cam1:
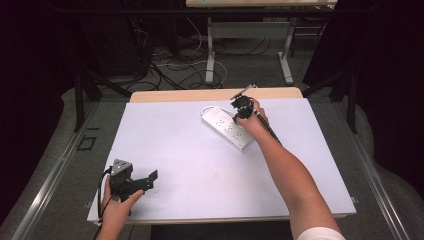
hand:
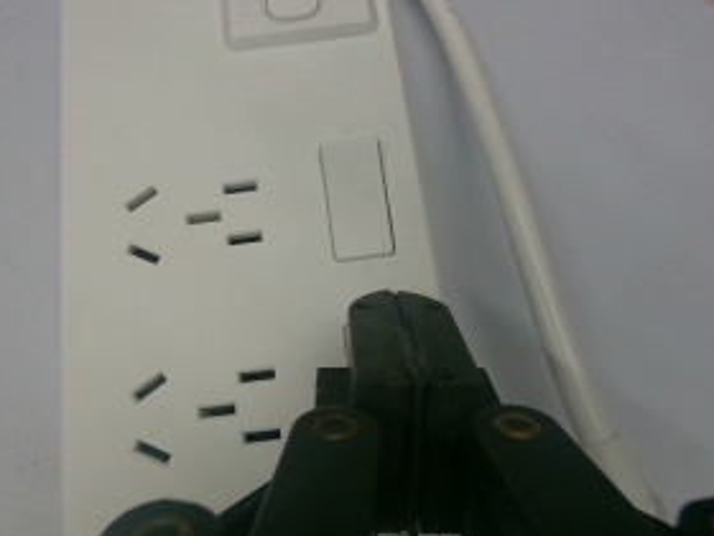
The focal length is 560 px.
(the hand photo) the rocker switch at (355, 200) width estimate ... 13 mm
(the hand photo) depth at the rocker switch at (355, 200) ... 126 mm
